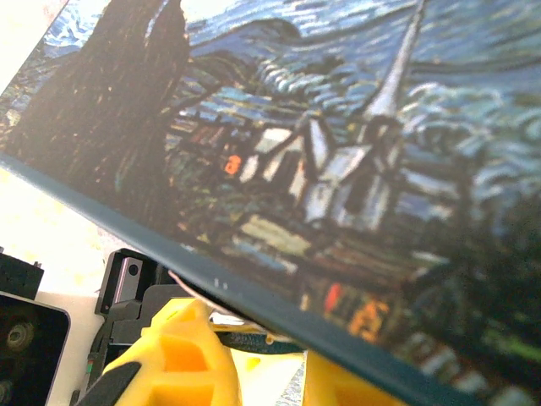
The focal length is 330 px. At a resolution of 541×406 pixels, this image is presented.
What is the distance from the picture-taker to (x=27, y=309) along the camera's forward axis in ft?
0.404

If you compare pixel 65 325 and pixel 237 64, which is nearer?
pixel 237 64

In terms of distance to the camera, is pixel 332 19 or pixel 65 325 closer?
pixel 332 19

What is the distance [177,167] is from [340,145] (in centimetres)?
3.3

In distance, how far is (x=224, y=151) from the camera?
64 mm

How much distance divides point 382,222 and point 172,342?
0.169 ft

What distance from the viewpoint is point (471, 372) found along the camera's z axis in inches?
1.75

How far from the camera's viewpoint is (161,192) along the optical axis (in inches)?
2.64

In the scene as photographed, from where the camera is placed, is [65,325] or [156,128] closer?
[156,128]

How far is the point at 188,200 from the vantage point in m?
0.064

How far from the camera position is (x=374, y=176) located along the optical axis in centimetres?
5.4

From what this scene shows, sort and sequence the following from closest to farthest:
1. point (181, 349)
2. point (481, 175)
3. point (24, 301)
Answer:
point (481, 175) < point (181, 349) < point (24, 301)

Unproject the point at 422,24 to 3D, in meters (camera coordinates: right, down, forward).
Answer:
(0.027, -0.032, 0.059)

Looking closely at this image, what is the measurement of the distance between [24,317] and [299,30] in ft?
0.450

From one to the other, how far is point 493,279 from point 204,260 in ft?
0.149

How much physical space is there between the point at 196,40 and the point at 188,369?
0.243 feet

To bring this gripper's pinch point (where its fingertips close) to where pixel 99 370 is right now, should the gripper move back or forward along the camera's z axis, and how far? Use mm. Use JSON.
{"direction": "forward", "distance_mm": 52}

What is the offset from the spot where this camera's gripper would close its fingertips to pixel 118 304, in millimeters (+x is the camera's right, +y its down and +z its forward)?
(-74, 14, 62)

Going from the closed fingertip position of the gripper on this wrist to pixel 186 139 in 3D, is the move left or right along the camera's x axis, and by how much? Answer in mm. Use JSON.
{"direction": "left", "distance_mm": 18}

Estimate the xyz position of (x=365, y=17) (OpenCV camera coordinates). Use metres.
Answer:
(0.018, -0.035, 0.063)

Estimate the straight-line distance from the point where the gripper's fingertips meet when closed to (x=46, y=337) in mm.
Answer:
100

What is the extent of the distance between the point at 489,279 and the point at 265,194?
0.037 m

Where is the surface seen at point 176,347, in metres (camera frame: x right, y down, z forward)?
(-0.021, 0.032, 0.071)

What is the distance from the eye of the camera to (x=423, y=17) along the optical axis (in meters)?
0.059

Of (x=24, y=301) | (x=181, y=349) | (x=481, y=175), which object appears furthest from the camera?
(x=24, y=301)

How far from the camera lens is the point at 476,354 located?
4.5 centimetres

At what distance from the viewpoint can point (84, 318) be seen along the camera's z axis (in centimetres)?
15.0
